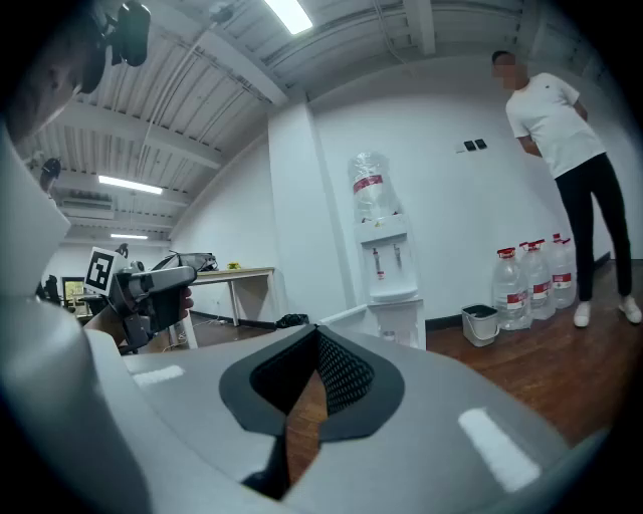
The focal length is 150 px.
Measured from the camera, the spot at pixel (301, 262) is 47.5 in away.
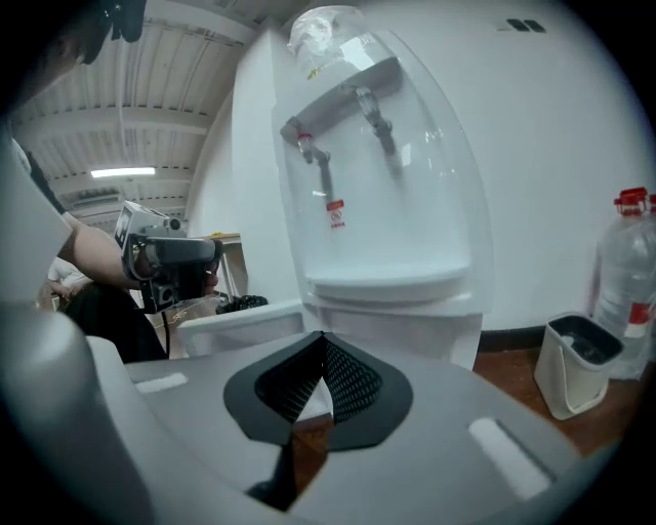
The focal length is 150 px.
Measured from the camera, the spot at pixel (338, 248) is 10.5 in away.
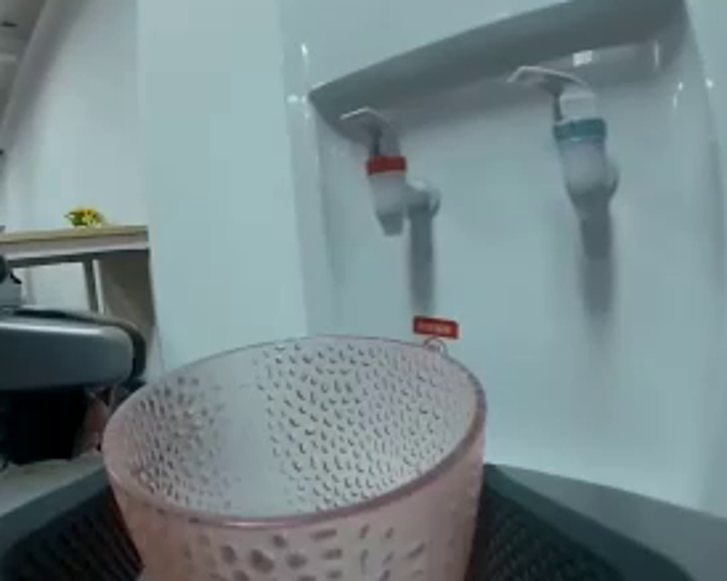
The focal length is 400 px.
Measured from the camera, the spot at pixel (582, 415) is 9.4 in away.
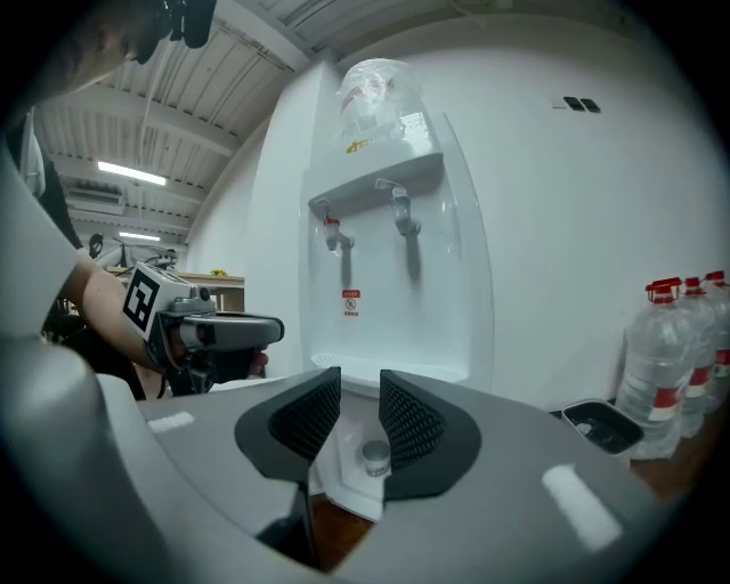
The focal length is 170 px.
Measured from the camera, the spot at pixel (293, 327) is 23.4 in away.
